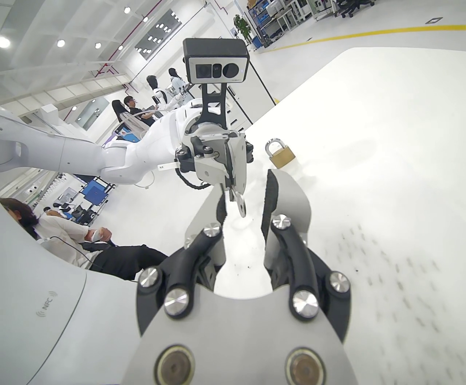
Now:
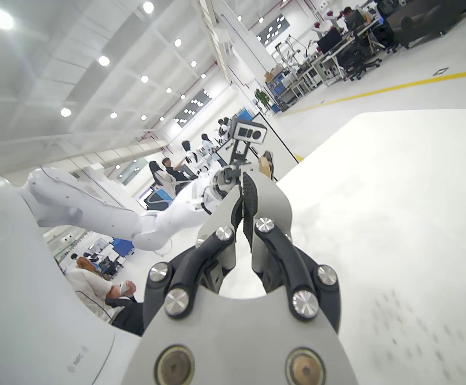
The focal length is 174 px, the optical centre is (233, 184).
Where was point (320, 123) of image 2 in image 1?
[304, 64]
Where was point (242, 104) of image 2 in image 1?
[219, 34]
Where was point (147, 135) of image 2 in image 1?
[104, 69]
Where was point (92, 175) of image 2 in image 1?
[45, 119]
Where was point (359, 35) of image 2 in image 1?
out of view
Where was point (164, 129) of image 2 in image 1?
[124, 61]
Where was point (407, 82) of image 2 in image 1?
[398, 28]
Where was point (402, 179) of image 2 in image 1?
[383, 119]
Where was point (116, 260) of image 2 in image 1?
[90, 208]
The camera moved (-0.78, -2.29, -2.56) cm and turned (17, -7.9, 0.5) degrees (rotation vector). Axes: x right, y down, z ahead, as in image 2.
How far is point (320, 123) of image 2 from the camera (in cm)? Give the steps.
Match in image 1: (304, 64)
Lens distortion: small
Without the rotation = (304, 64) rotated by (-17, 7.9, -0.5) degrees = (320, 123)
Parallax in x = 320 − 320 = 0 px, too small to triangulate
Estimated depth ≈ 304.3 cm
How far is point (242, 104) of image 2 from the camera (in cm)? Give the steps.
Match in image 1: (219, 34)
Lens distortion: too large to triangulate
Estimated depth ≈ 598.4 cm
